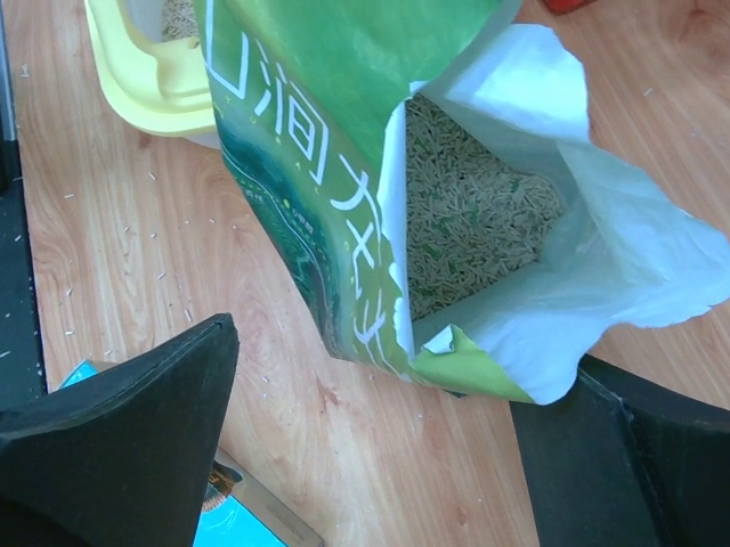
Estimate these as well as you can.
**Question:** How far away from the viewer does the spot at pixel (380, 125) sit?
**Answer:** 5.1 in

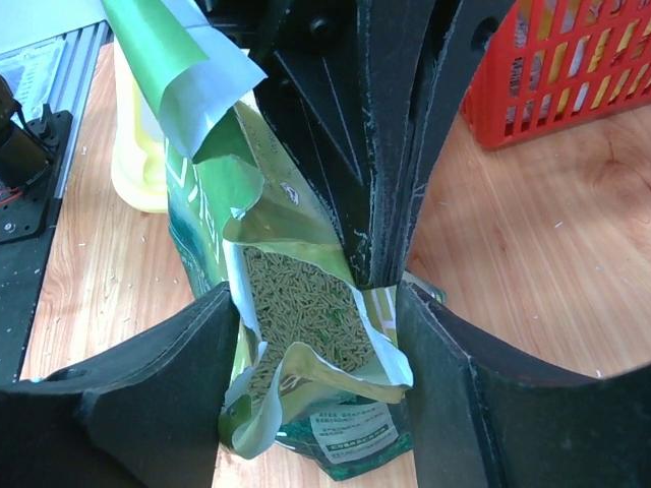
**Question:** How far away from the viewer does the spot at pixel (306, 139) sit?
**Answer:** 5.9 in

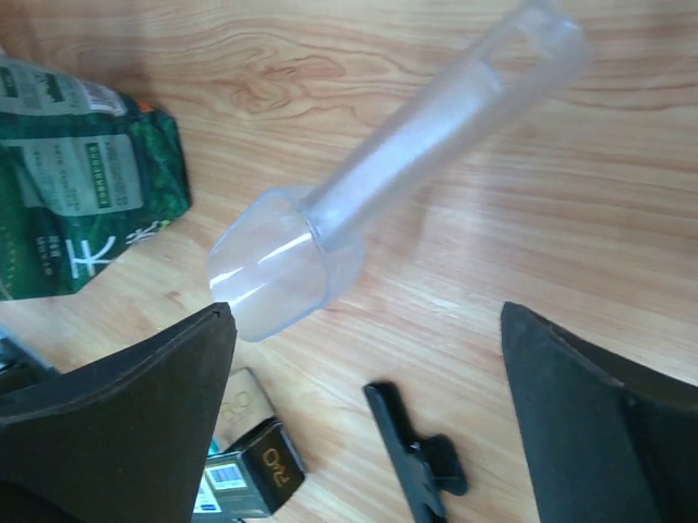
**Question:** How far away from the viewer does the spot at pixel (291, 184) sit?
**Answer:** 10.2 in

